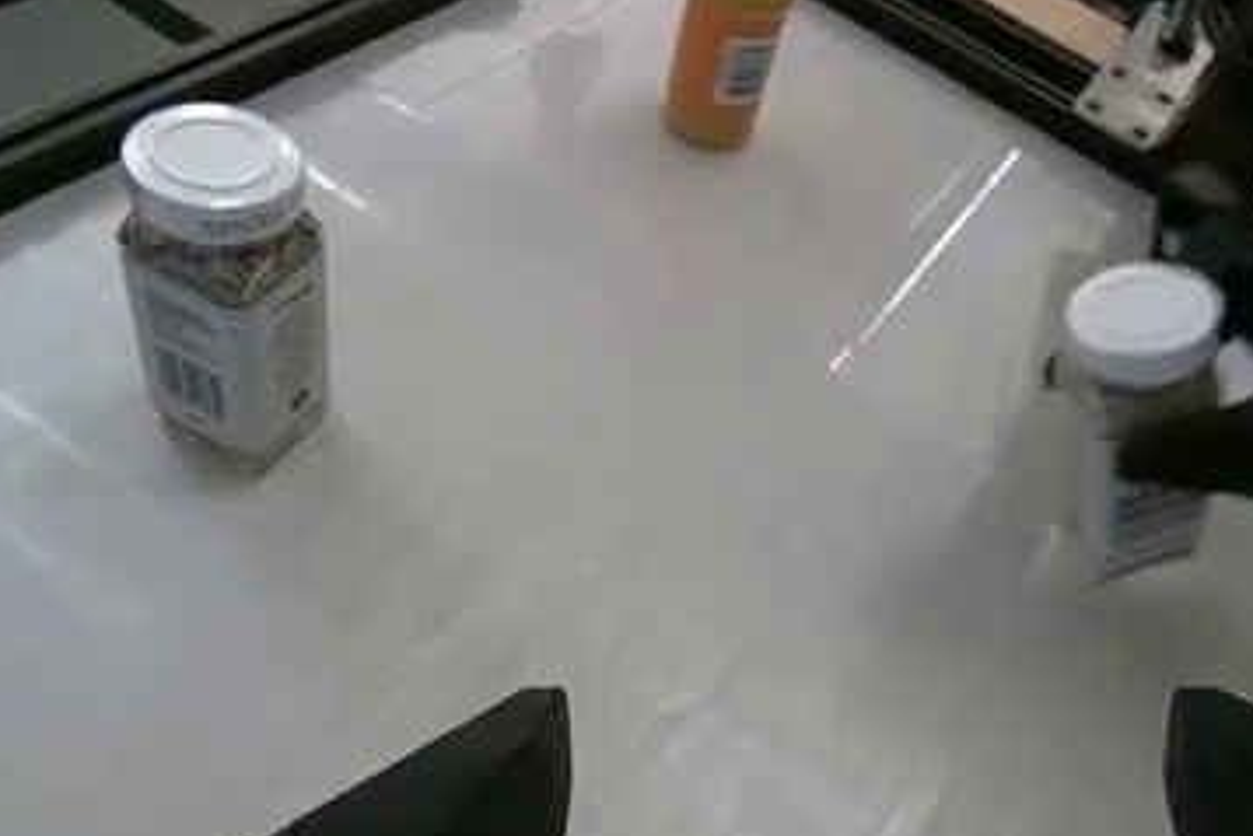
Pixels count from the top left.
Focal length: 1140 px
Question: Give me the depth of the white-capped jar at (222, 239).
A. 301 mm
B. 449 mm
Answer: A.

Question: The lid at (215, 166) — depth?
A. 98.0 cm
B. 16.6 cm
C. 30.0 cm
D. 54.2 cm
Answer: C.

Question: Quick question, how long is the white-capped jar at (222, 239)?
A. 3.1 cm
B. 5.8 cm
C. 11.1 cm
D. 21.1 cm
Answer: C.

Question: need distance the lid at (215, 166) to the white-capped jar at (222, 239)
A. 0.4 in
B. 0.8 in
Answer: B.

